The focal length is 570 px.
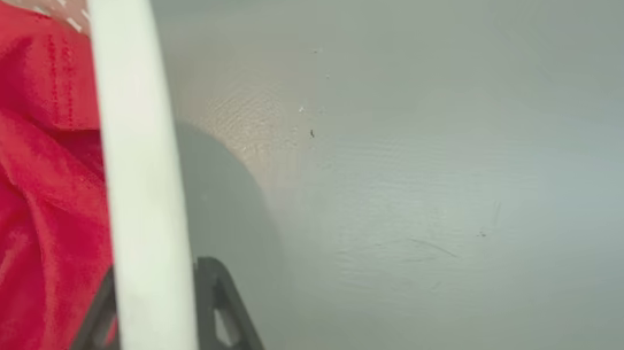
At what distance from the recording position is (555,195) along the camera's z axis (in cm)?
23.3

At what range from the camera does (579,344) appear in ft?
0.730

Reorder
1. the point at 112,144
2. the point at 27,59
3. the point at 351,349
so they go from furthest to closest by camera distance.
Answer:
the point at 351,349, the point at 27,59, the point at 112,144

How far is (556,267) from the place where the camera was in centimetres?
22.8

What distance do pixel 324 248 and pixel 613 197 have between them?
4.10 inches

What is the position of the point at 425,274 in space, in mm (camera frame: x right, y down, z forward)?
(43, 39, 228)

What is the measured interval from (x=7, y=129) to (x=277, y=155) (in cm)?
10.6

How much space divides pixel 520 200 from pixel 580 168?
0.078 ft

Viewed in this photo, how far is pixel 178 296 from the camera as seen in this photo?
7.6cm

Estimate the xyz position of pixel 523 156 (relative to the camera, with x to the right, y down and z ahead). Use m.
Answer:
(0.077, -0.005, 0.235)

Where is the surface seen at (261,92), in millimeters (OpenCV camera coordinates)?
(-21, -33, 241)

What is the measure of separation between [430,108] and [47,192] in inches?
5.80

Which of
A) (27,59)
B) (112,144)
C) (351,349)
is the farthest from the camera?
(351,349)

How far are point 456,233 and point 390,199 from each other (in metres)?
0.028

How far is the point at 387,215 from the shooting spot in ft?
0.760

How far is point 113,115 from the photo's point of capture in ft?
0.268

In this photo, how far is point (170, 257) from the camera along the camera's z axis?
77 mm

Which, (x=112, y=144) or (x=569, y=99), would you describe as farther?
(x=569, y=99)

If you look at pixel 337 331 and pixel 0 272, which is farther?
pixel 337 331

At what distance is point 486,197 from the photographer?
23.3cm

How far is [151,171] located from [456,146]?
0.174 meters

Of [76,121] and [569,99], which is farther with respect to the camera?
[569,99]

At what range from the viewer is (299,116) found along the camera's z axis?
0.239 meters
